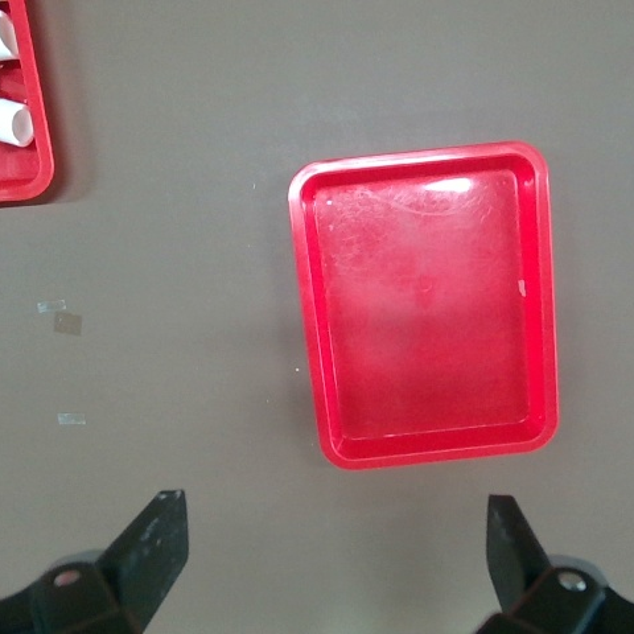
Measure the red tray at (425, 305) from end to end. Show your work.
Physical span ≈ 33.1 cm
Edge pixels: (414, 152), (447, 460)
Apparent span = √((447 − 414)² + (460 − 152)²) = 310 px
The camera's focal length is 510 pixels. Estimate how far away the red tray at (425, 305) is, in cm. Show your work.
Depth = focal length × physical span ÷ apparent span = 510 × 33.1 ÷ 310 = 54.5 cm
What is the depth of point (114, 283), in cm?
56.0
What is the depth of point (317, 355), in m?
0.545
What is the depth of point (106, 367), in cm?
57.7
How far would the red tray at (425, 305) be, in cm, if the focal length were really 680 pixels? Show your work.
Depth = focal length × physical span ÷ apparent span = 680 × 33.1 ÷ 310 = 72.6 cm
